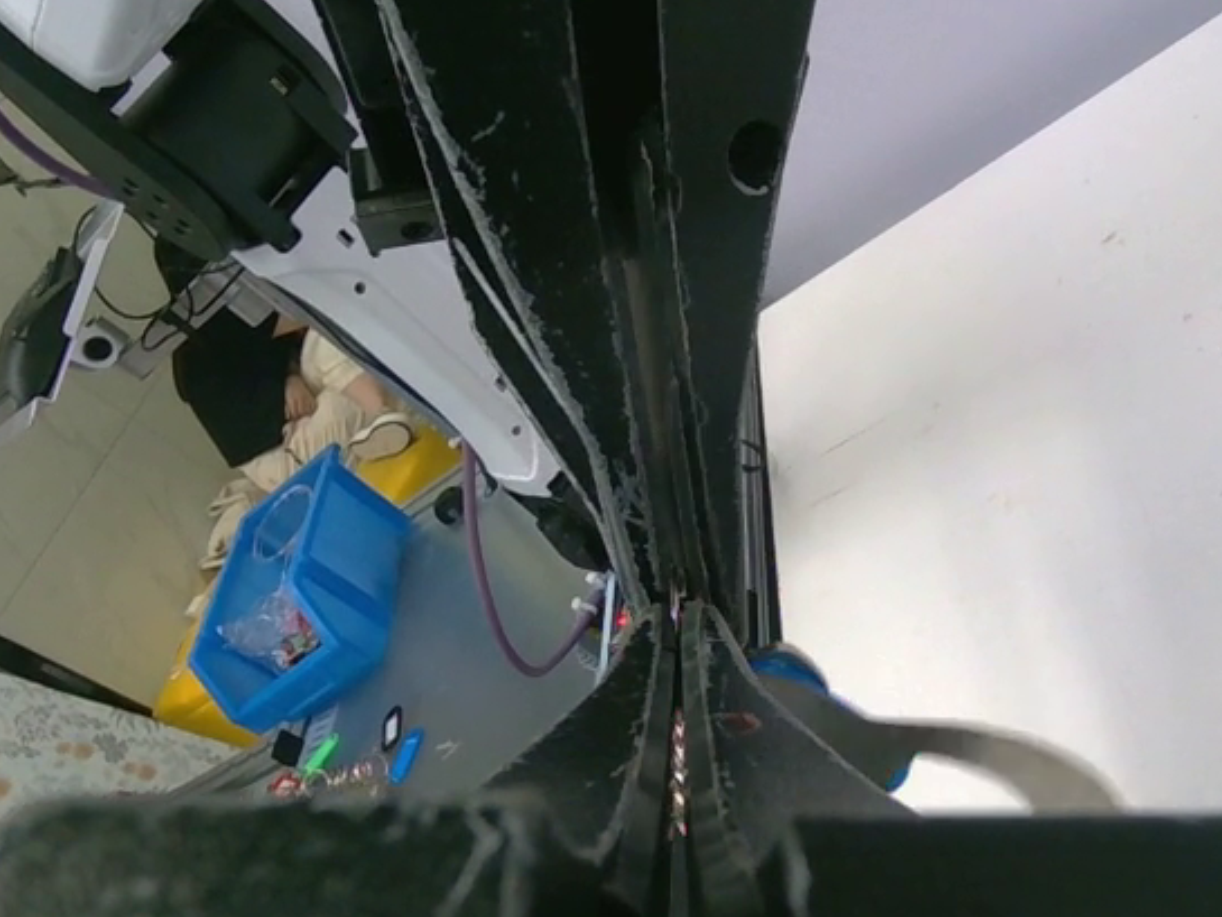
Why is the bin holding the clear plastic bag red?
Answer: It's blue, not red.
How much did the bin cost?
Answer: Can't tell from the photo.
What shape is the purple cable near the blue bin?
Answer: A U-shaped curve
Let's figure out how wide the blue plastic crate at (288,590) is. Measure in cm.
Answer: Around 24.5 centimetres
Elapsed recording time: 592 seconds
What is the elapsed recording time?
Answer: The elapsed recording time is 592 seconds.
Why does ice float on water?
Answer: Ice floats because it is less dense than liquid water.
